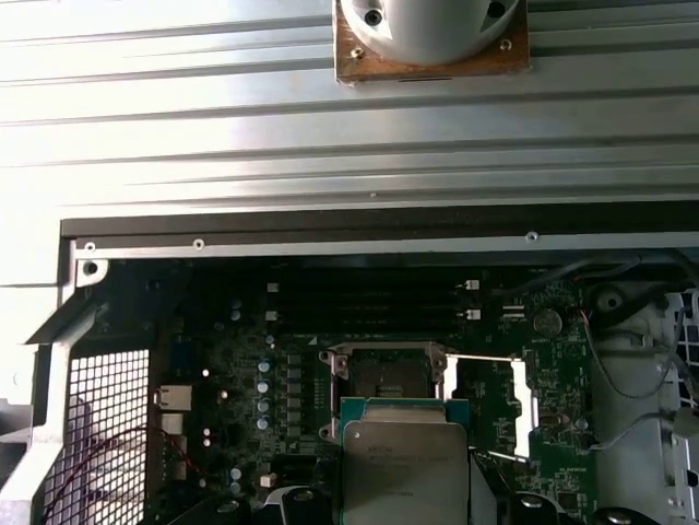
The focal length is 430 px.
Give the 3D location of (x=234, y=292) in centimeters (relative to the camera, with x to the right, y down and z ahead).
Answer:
(-8.8, 1.8, 32.8)

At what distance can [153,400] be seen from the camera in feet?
0.980

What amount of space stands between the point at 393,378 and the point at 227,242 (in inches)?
7.27

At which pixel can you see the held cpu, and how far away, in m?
(404, 461), 0.144 m

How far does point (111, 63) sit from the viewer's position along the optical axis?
373 mm

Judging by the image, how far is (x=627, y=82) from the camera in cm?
34.2

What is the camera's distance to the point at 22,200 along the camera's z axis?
1.232ft

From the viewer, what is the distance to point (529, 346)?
1.041 feet

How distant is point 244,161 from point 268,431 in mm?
213

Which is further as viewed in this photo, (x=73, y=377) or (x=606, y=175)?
(x=606, y=175)

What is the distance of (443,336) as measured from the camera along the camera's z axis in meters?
0.319

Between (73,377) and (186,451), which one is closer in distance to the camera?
(73,377)

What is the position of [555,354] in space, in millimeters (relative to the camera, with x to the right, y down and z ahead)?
(150, 63, 316)

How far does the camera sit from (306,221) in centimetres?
17.5

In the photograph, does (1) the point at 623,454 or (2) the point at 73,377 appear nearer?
(2) the point at 73,377

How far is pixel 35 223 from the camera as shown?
0.185 m

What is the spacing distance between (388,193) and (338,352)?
13.2 centimetres

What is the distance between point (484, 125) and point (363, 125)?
98mm
